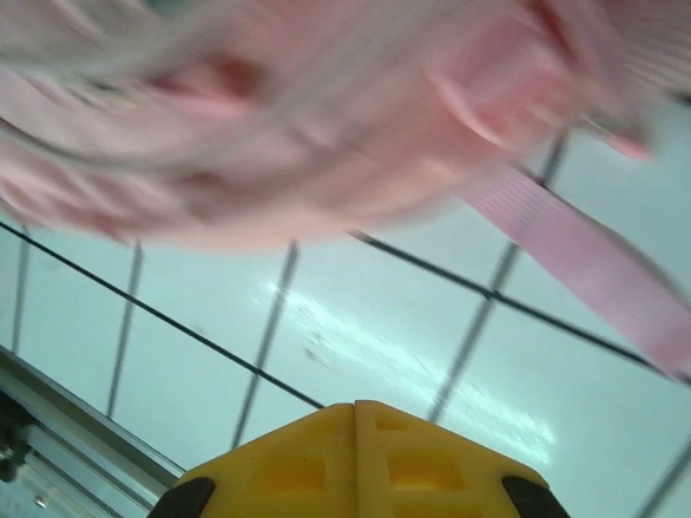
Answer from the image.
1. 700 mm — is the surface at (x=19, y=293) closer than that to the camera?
Yes.
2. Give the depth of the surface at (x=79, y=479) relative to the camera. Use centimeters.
35.7 cm.
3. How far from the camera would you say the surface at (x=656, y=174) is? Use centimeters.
18.0 cm.
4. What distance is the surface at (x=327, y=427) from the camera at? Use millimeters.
79 mm.
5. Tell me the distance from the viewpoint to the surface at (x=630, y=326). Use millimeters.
194 mm.
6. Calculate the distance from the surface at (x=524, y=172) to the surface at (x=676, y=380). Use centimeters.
10.6 cm.
